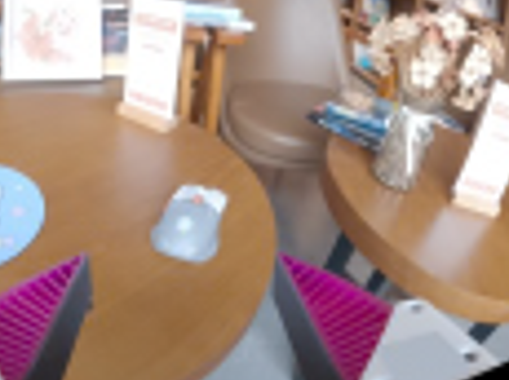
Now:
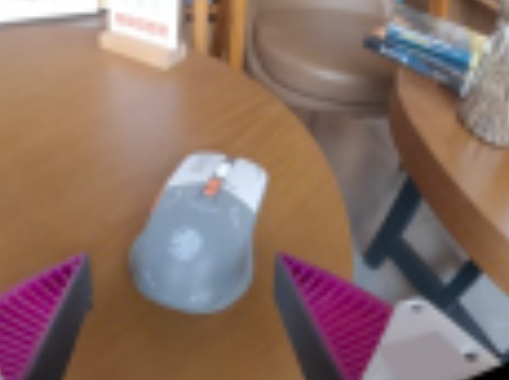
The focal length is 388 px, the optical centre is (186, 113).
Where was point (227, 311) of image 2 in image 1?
[204, 264]
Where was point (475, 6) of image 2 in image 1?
hidden
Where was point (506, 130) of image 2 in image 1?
[404, 179]
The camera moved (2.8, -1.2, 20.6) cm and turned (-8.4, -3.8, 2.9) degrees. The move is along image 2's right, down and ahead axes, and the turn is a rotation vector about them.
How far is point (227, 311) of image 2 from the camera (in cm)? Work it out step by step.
Same point in image 1: (204, 264)
Lens distortion: too large to triangulate
Depth ≈ 19.6 cm
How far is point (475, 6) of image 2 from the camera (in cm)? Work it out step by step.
Same point in image 1: hidden, so can't triangulate
Depth ≈ 180.5 cm
